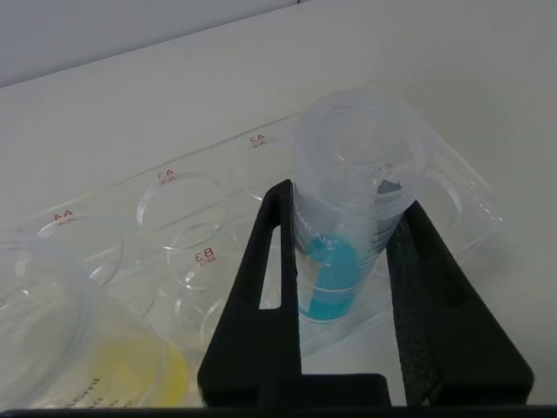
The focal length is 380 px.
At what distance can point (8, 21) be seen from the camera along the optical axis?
25.4 cm

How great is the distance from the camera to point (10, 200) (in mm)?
224

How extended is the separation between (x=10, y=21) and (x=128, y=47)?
0.241 feet

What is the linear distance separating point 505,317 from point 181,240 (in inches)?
6.90

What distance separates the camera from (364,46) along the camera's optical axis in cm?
29.8

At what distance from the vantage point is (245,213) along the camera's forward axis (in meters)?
0.22

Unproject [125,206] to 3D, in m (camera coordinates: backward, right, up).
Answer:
(-0.221, -0.087, 0.002)

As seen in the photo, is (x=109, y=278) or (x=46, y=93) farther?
(x=46, y=93)

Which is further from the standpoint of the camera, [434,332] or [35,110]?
[35,110]

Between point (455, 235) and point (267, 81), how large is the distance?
169mm

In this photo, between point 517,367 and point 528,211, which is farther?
point 528,211

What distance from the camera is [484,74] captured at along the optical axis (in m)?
0.28

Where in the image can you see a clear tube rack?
(133,185)

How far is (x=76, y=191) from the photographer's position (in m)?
0.23

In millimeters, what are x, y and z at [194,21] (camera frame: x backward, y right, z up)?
(-310, -68, 154)

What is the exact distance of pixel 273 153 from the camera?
0.24 m

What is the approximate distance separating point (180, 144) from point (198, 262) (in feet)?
0.28

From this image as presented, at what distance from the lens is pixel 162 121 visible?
25.5cm
